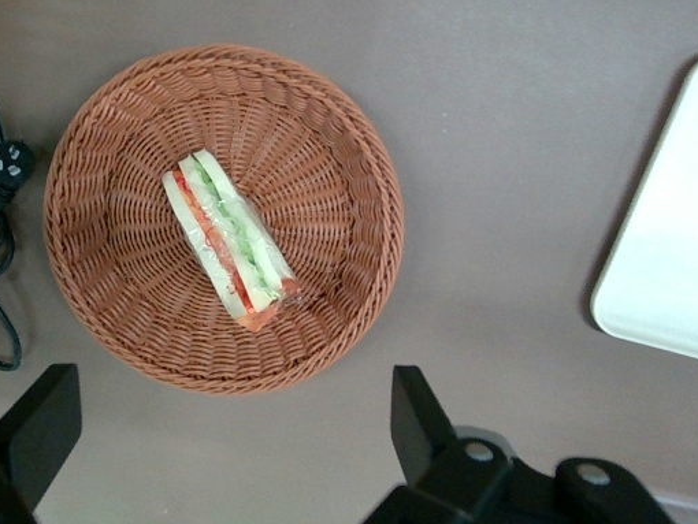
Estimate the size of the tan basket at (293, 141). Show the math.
Real size: about 28.7 cm
Edges: (45, 219), (403, 219)
Apparent size = 403 - 45 = 358 px
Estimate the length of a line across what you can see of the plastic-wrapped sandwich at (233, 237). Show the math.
Real size: about 5.3 cm
Edges: (199, 257), (261, 221)
Apparent size = sqrt((261 - 199)^2 + (257 - 221)^2) = 72 px
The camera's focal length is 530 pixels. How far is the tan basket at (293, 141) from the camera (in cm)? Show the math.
Depth = focal length * real size / apparent size = 530 * 28.7 / 358 = 42.5 cm
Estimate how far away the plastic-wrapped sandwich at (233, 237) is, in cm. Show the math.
Depth = focal length * real size / apparent size = 530 * 5.3 / 72 = 39.0 cm
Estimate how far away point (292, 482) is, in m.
0.546
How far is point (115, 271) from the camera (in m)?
0.481
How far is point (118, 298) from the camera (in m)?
0.474
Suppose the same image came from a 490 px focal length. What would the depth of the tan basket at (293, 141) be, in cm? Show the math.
Depth = focal length * real size / apparent size = 490 * 28.7 / 358 = 39.3 cm
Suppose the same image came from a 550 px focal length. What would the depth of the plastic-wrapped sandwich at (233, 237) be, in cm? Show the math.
Depth = focal length * real size / apparent size = 550 * 5.3 / 72 = 40.5 cm
